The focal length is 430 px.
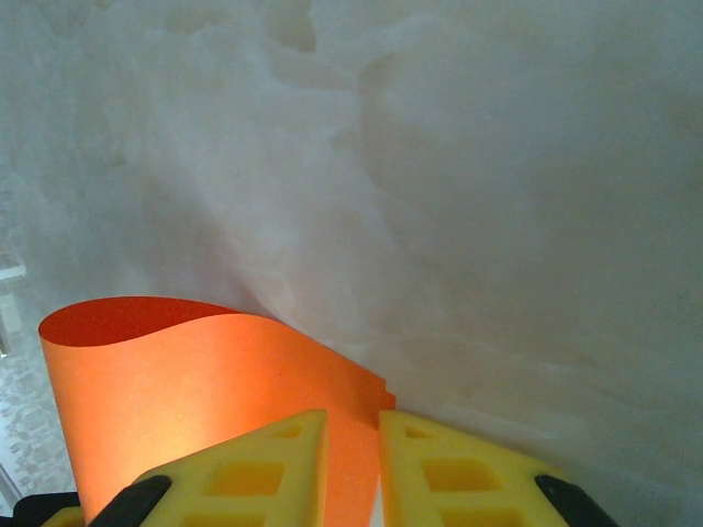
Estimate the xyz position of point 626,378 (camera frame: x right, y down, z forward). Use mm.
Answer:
(39, 16, 61)

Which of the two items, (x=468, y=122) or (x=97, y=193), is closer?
(x=468, y=122)

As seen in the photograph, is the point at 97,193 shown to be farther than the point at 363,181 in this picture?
Yes

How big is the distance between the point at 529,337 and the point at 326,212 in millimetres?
45

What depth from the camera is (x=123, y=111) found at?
130 mm

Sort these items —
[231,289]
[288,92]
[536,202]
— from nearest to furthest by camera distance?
[536,202]
[288,92]
[231,289]

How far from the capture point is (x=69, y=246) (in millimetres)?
186

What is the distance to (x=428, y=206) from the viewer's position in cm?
7.4

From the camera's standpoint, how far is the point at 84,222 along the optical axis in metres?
0.169

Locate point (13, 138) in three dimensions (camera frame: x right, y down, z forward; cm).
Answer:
(-15.5, -5.9, 19.6)

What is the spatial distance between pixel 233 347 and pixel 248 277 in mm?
18

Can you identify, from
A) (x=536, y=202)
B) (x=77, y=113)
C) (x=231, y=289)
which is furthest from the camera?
(x=77, y=113)

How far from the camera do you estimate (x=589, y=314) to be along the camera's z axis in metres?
0.062

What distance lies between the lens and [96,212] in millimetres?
160

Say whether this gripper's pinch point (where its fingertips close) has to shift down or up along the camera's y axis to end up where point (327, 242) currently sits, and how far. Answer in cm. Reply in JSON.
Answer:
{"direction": "up", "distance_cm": 4.1}

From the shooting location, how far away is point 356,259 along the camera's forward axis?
3.44 inches

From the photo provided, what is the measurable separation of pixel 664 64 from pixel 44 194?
0.727 feet

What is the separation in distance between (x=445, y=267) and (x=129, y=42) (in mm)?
109

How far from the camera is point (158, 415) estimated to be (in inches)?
3.90

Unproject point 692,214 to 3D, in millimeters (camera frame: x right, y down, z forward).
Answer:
(42, -7, 52)

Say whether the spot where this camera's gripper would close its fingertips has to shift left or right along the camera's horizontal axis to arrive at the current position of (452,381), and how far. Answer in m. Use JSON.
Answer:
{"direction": "right", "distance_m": 0.018}

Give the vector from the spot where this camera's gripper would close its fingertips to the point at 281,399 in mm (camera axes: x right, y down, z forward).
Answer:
(-17, -4, 10)

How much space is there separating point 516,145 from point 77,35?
0.473 ft

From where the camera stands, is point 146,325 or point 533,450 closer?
point 533,450

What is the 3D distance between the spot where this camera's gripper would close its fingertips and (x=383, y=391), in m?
0.012

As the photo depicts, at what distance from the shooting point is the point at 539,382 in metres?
0.070
